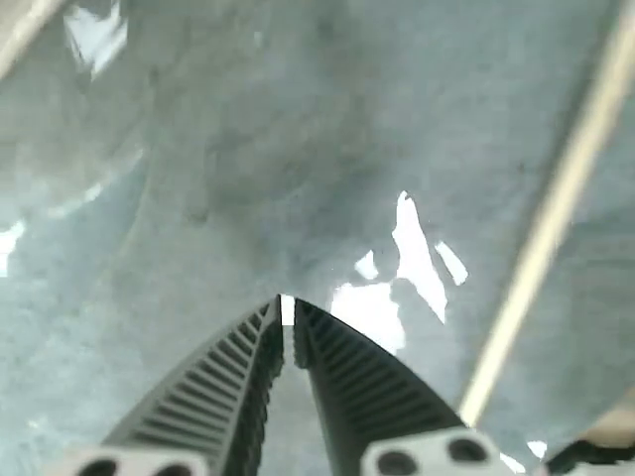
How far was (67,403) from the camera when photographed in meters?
0.159

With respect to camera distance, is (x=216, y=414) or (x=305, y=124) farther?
(x=305, y=124)

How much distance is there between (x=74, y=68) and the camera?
116 mm

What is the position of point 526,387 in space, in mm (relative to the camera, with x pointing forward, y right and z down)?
(159, 74, 52)

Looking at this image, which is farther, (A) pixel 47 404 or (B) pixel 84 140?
(A) pixel 47 404

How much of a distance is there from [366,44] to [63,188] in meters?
0.093

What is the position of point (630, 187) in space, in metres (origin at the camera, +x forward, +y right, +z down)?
(0.130, 0.091, -0.015)

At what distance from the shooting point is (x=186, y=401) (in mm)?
88

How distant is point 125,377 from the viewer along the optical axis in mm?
155

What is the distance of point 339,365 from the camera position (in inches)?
3.94

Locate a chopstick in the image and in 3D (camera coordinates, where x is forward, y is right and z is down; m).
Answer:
[556, 208], at (0.132, 0.071, -0.009)

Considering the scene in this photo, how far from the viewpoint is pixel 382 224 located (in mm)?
134

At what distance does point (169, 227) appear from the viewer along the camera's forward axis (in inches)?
5.24

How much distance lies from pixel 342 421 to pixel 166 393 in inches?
1.40

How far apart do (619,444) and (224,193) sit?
0.572ft

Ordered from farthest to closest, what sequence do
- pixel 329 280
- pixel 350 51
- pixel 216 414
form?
pixel 329 280 > pixel 350 51 > pixel 216 414

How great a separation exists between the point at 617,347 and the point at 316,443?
111mm

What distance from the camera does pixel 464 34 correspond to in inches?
4.45
